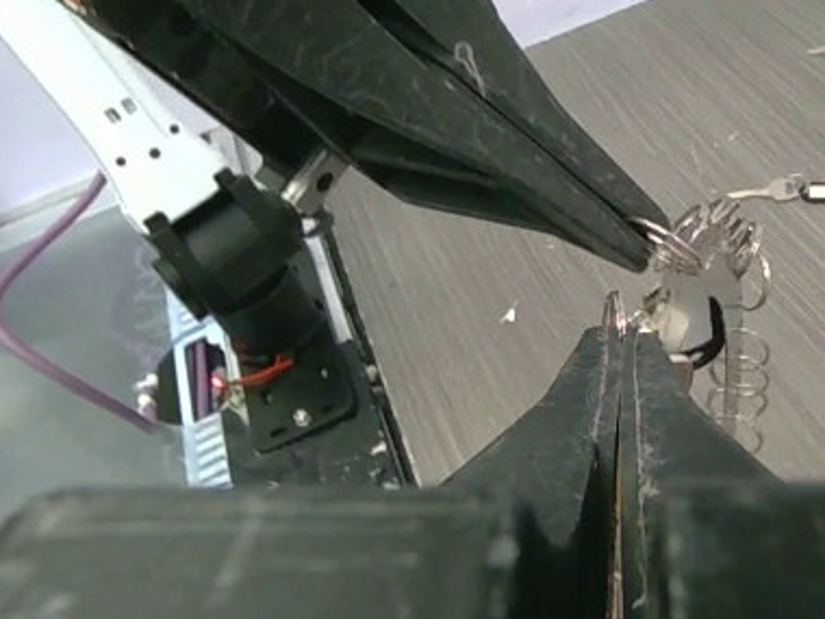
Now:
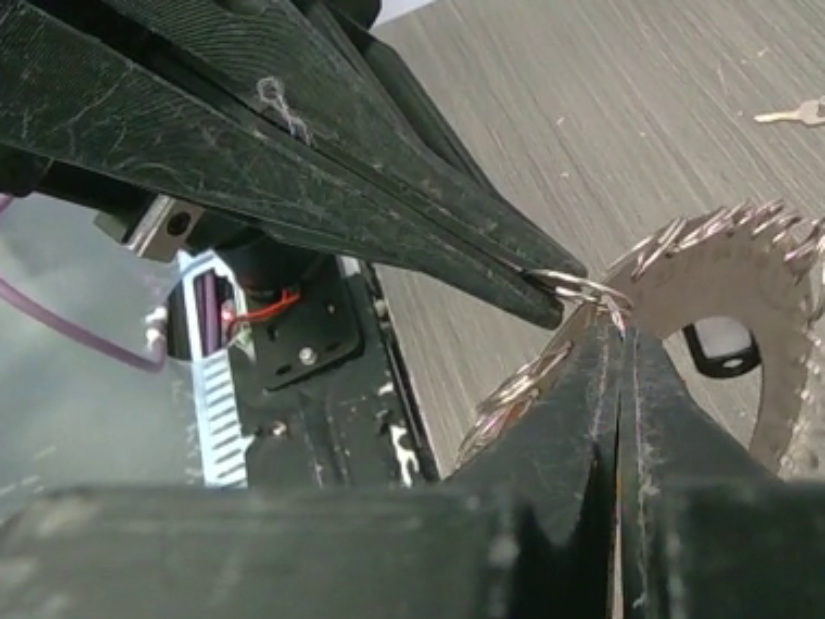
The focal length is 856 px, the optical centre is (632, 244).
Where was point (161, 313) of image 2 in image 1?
[152, 380]
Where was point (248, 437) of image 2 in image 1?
hidden
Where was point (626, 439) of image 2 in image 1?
on the gripper
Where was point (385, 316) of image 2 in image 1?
[377, 380]
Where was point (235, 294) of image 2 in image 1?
[227, 360]
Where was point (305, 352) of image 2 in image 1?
[299, 414]
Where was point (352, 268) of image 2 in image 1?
[346, 332]
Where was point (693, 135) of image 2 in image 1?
[671, 211]
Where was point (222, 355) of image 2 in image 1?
[214, 418]
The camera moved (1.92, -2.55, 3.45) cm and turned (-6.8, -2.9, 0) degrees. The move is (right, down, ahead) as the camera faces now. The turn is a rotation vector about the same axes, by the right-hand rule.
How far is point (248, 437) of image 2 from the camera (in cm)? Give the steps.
Same point in image 1: hidden, so can't triangulate
Depth by eye ≈ 53.3 cm
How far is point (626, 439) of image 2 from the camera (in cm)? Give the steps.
Same point in image 1: it moves with the camera, so can't triangulate
Depth by eye ≈ 9.6 cm
